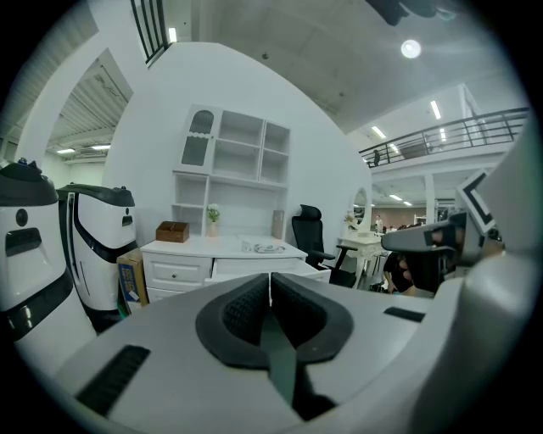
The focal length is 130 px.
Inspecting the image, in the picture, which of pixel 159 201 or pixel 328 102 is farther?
pixel 328 102

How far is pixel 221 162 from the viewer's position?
1141 millimetres

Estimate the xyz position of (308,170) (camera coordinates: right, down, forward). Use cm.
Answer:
(46.6, -53.8, 147.6)

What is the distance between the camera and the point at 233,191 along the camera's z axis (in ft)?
3.967

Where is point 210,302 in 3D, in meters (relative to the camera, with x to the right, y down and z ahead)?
(-0.035, 0.052, 0.063)

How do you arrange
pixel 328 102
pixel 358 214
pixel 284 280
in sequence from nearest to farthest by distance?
pixel 284 280 → pixel 358 214 → pixel 328 102

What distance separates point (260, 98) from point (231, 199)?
124.4cm

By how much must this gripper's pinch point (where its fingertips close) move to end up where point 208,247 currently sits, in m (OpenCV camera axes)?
(-0.390, 0.147, 0.626)

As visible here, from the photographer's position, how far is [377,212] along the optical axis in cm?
420.3

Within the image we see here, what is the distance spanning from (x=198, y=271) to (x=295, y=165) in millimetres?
1364

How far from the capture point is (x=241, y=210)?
4.084 feet

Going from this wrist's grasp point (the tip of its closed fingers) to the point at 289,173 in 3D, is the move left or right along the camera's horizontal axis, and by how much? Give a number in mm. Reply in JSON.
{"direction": "right", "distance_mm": 174}

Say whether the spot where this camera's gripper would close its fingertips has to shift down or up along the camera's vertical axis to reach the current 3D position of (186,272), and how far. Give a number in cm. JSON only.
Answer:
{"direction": "down", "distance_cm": 25.2}

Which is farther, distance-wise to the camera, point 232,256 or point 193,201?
point 193,201

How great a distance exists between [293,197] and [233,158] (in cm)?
76.2

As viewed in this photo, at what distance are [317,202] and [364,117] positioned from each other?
13.738ft

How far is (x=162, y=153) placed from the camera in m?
0.907

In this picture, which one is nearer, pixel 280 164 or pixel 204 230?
pixel 204 230

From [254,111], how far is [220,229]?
1.318 metres

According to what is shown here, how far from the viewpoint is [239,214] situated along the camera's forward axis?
4.072 feet

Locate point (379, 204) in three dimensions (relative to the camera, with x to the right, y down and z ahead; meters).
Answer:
(4.319, -0.402, 4.138)

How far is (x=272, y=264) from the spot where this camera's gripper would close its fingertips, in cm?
69.3

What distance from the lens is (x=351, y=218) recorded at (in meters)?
1.678

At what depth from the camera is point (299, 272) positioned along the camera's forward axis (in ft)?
2.484

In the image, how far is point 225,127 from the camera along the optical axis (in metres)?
1.109

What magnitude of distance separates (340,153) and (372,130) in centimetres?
415.8

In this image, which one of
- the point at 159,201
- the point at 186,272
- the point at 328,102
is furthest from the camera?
the point at 328,102
